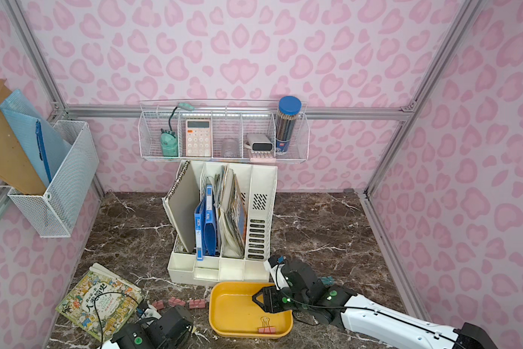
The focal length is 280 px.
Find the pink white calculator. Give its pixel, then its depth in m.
(198, 137), 0.968 m
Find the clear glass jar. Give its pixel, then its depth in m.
(229, 147), 0.972 m
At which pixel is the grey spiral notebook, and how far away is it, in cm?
(180, 199), 83.0 cm
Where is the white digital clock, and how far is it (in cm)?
(258, 144), 88.6 cm
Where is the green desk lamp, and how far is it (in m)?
(169, 141), 0.924 m
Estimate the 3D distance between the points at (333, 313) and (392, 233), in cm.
72.0
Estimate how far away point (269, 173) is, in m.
0.949
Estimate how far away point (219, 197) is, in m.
0.852
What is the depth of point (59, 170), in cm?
75.0
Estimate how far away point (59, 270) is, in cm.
98.1
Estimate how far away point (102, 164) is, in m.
1.158
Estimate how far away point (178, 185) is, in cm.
87.2
